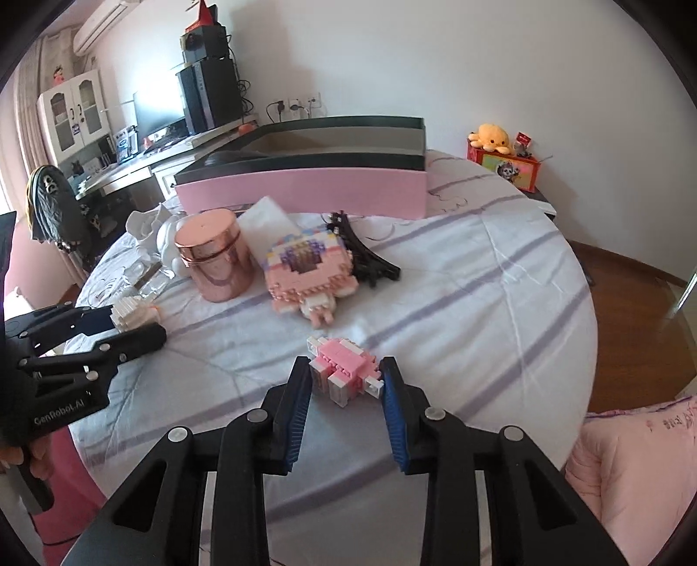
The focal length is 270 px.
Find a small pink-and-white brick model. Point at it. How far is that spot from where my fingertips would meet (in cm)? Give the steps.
Where the fingertips would meet: at (345, 372), depth ≈ 12.9 cm
Small pink-and-white brick model: at (344, 370), depth ≈ 10.7 cm
Ahead = object depth - fingertip depth = 10.7 - 12.9 = -2.2 cm
Right of the fingertips ≈ -0.1 cm
Down from the fingertips ≈ -0.7 cm
Total distance = sqrt(ahead^2 + right^2 + down^2) = sqrt((-2.2)^2 + (-0.1)^2 + (-0.7)^2) = 2.3 cm
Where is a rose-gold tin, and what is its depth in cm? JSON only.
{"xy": [211, 244], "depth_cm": 14.7}
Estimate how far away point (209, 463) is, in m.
0.061
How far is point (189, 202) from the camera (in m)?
0.272
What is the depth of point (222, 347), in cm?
14.5
